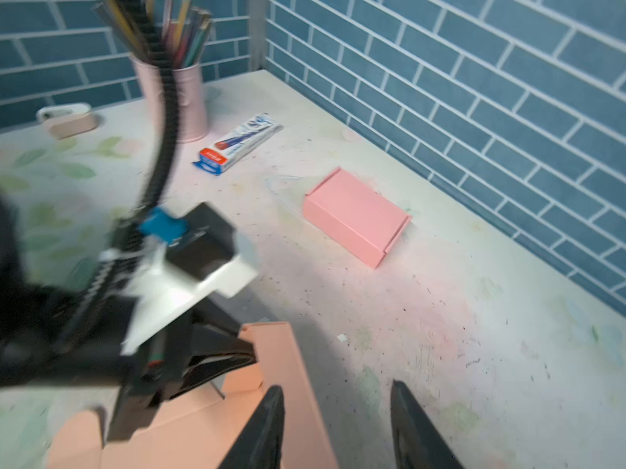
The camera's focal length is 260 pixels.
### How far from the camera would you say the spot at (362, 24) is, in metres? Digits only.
0.558

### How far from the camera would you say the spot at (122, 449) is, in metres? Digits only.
0.244

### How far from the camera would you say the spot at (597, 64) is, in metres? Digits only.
0.361

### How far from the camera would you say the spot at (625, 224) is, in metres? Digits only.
0.413

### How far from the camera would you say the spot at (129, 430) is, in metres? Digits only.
0.173

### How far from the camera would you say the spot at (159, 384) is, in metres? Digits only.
0.160

